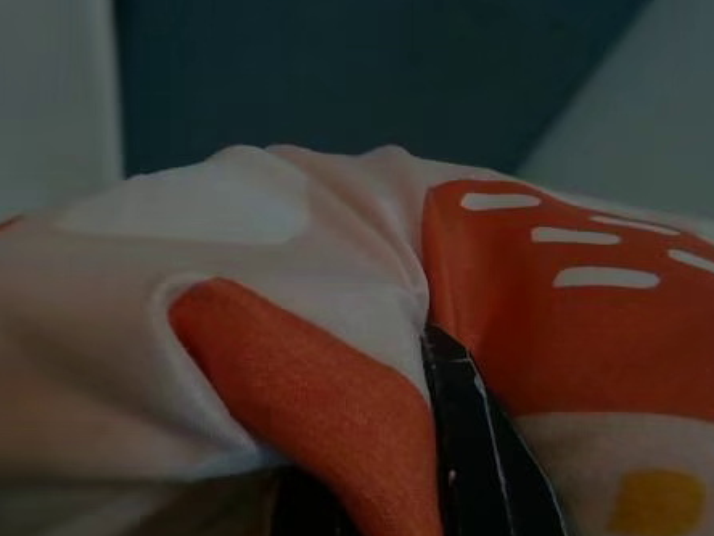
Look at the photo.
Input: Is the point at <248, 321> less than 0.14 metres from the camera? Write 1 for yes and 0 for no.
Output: 1
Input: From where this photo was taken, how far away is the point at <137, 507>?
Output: 7.1 centimetres
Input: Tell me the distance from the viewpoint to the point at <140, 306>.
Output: 6.7 centimetres
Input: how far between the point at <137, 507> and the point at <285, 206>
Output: 6.1 centimetres
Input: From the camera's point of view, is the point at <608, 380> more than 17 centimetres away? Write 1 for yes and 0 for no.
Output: 0
